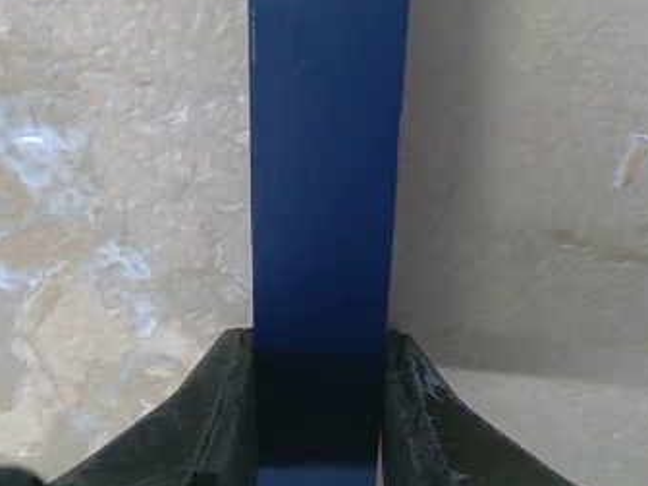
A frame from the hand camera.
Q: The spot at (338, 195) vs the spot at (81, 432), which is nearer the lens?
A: the spot at (338, 195)
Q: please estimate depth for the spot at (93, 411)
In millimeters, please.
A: 181 millimeters
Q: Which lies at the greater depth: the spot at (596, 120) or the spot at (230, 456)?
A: the spot at (596, 120)
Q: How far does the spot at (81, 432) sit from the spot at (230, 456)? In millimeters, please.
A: 103 millimeters
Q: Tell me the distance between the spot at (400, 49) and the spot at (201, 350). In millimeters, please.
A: 82 millimeters
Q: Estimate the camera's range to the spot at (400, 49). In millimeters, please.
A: 105 millimeters
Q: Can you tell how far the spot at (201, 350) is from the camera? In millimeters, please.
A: 165 millimeters
